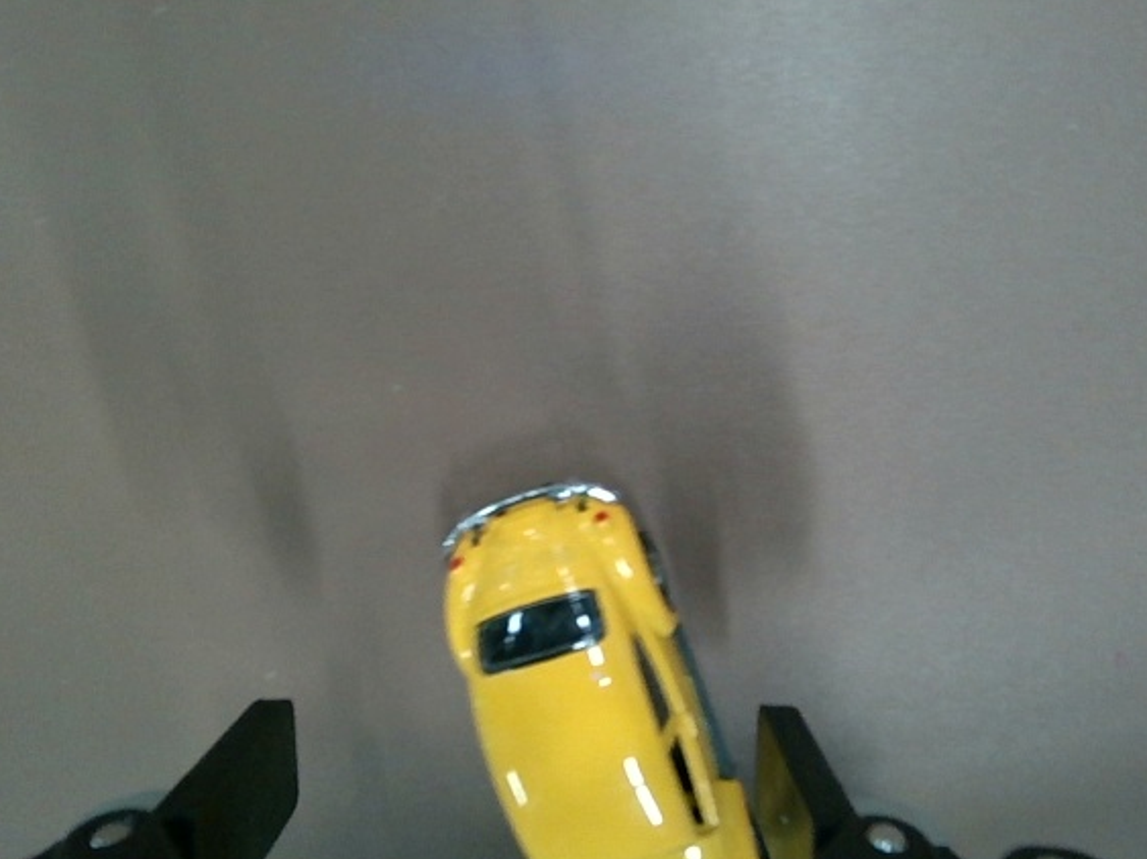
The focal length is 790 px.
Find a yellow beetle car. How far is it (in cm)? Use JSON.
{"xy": [628, 815], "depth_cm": 14.7}
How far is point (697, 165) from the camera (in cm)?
16.3
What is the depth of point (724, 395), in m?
0.169
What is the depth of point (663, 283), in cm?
16.7
